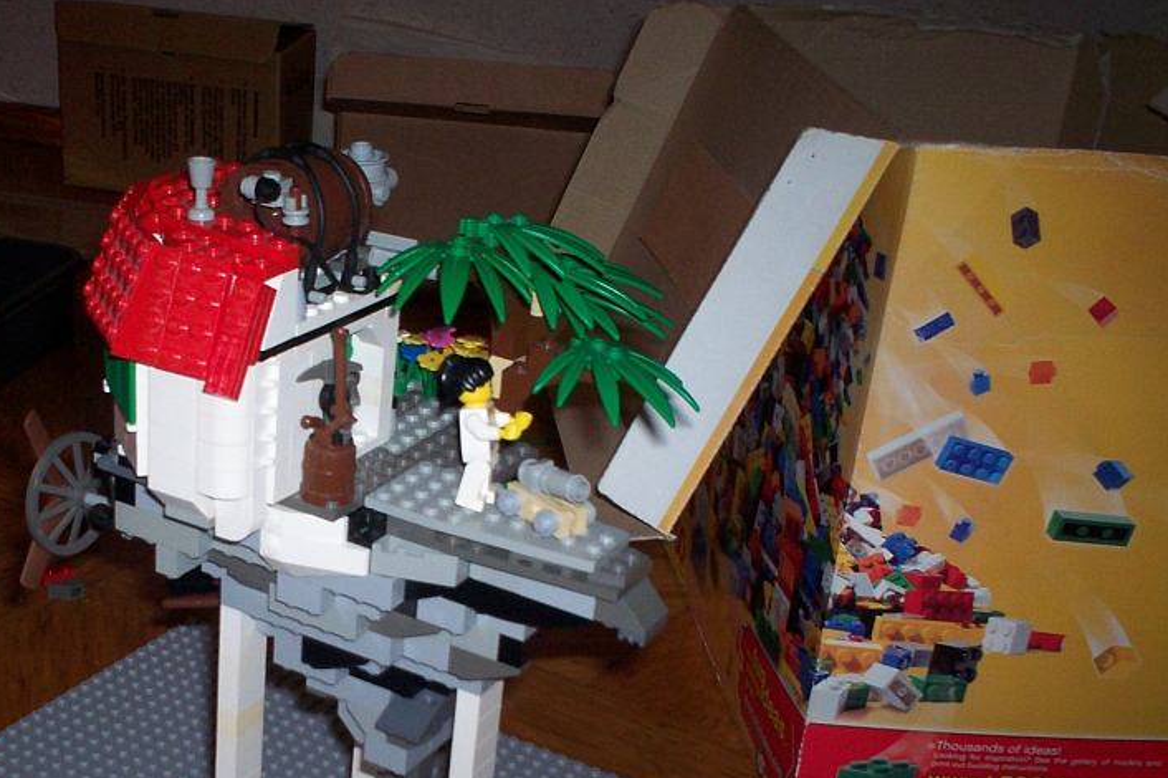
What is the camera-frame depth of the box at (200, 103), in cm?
159.6
